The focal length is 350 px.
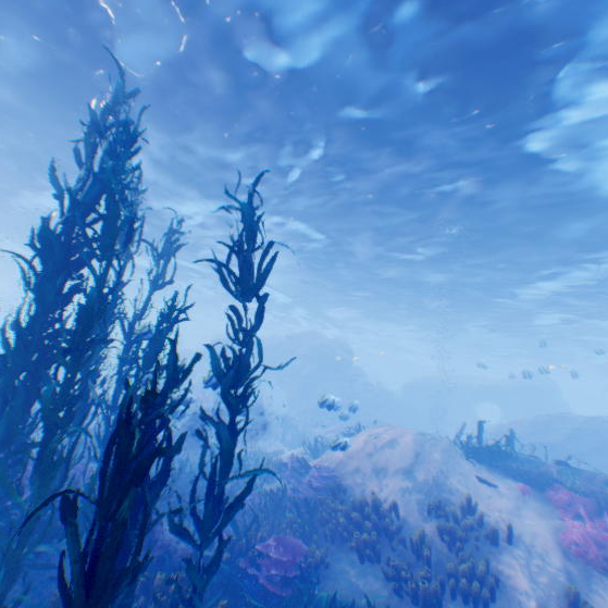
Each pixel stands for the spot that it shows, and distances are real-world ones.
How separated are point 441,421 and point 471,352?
15.3 metres

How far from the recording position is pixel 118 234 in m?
5.03

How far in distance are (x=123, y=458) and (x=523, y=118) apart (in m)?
12.5

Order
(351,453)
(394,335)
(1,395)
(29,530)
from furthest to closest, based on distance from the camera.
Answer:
(394,335) → (351,453) → (1,395) → (29,530)

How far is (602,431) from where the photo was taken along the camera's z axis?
67.4ft

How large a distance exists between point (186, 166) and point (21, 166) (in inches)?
380

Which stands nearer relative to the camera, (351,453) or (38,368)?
(38,368)

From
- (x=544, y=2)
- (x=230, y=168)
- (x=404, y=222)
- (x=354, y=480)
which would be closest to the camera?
(x=544, y=2)

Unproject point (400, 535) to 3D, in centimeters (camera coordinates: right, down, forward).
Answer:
(242, 584, 888)

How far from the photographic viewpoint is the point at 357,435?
13225mm

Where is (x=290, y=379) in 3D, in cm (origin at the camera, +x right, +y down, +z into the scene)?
(-129, 711, 3296)

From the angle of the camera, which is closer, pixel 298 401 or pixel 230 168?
pixel 230 168

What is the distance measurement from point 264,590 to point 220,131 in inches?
526

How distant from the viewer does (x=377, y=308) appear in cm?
3237

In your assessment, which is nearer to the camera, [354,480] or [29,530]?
[29,530]

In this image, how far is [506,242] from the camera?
17010 mm

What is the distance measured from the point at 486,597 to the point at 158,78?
50.8 ft

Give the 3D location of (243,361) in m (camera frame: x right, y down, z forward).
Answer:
(-0.92, 0.86, 5.18)

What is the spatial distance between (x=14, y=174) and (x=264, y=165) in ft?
48.0

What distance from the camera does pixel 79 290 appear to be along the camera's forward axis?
5.41 metres

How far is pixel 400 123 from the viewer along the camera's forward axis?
35.9ft

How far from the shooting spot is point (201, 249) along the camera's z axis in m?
24.8

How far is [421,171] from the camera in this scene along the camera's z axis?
13.0 m
